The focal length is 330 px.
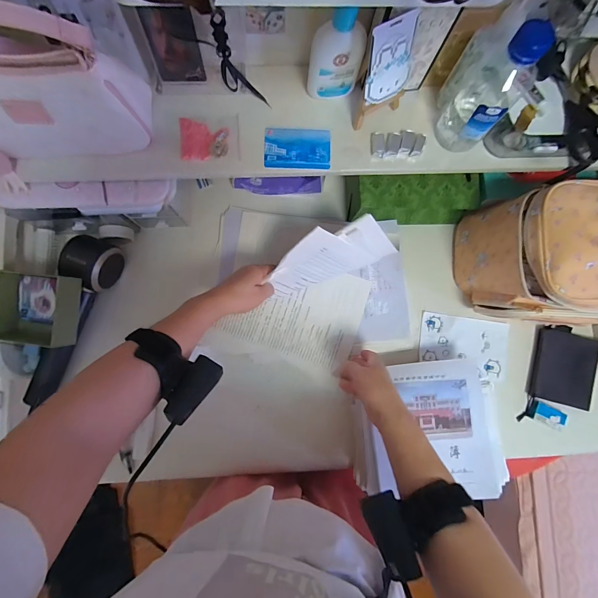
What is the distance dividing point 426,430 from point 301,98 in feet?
1.63

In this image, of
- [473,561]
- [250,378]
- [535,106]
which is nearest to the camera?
[473,561]

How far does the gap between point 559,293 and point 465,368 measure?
0.530 feet

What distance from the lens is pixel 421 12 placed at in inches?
12.94

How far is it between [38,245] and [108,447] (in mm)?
393

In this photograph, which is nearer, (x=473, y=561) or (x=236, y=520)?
(x=473, y=561)

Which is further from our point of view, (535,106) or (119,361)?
(535,106)

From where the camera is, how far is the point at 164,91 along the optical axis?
1.365 feet

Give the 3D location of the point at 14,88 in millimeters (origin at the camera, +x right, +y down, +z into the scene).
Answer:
(-278, -206, 320)

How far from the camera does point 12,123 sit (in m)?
0.35

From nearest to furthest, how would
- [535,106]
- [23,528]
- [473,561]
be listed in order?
1. [23,528]
2. [473,561]
3. [535,106]

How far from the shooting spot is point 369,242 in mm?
451

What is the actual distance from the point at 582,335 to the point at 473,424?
28.7 centimetres

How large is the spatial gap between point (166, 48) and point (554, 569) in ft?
4.15

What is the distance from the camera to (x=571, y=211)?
0.39 m

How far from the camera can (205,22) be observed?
0.35 meters

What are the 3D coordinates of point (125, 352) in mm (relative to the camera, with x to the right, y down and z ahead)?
(-168, 52, 316)

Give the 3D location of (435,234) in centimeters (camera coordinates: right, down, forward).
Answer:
(23.5, -11.0, 56.2)

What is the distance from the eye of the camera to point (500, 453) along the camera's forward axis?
1.547 ft

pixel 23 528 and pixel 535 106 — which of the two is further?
pixel 535 106

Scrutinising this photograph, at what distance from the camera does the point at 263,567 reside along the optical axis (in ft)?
0.92

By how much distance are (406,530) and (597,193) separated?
0.45 metres

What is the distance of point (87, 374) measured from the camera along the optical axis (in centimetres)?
28.9
